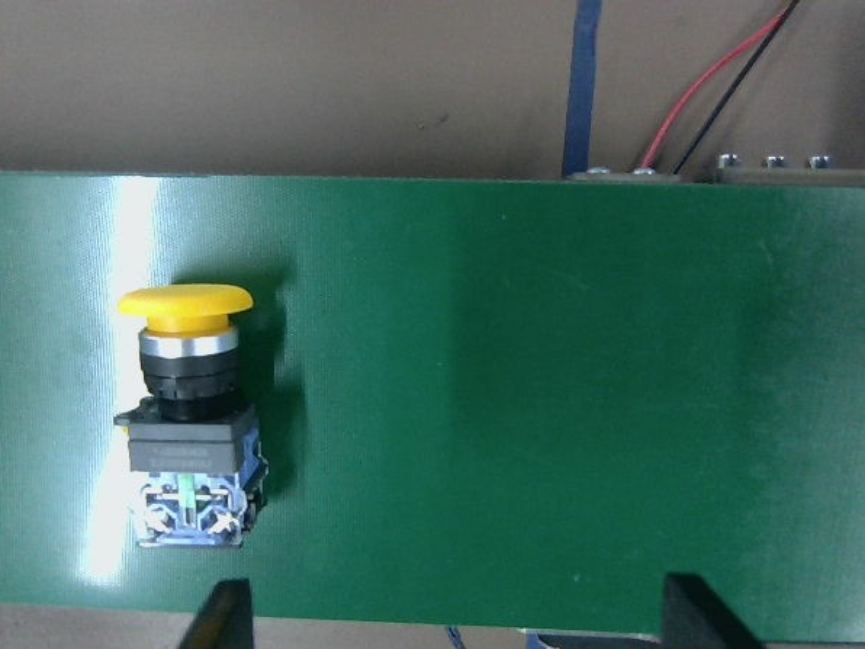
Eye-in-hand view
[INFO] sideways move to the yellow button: 2.9 inches left
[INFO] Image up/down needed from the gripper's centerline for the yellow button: up
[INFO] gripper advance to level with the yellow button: 1.6 inches
